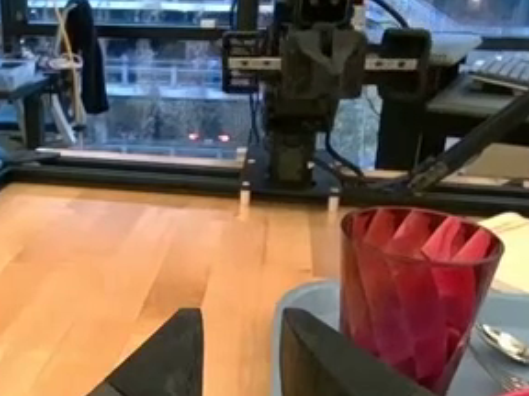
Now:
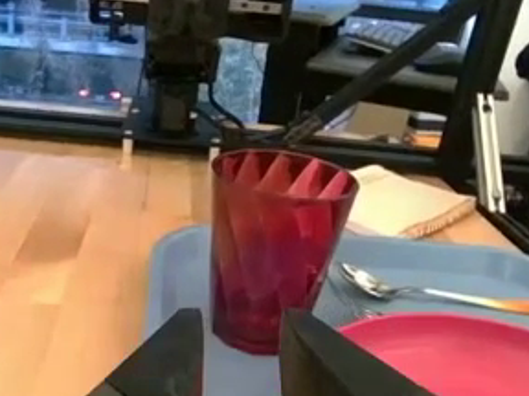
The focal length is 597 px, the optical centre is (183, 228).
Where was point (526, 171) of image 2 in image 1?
out of view
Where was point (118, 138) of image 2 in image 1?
[235, 189]
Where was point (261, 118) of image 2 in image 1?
[379, 163]
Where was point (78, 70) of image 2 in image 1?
[187, 115]
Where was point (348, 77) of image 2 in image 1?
[475, 119]
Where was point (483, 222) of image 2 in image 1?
out of view
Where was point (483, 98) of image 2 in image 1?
out of view
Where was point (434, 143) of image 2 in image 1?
out of view
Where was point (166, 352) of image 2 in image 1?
on the gripper
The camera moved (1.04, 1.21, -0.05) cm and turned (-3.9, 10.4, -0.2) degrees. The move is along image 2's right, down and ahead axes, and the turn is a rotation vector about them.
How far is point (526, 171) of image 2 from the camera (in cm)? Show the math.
In image 1: out of view, so can't triangulate
Estimated depth ≈ 76.7 cm
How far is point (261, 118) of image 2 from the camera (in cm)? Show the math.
In image 1: (379, 163)
Lens distortion: small
With the camera's turn undone = (379, 163) rotated by (3.9, -10.4, 0.2) degrees = (266, 125)
Disparity in y = 125 - 118 = 7 px, too small to triangulate
Estimated depth ≈ 116.1 cm
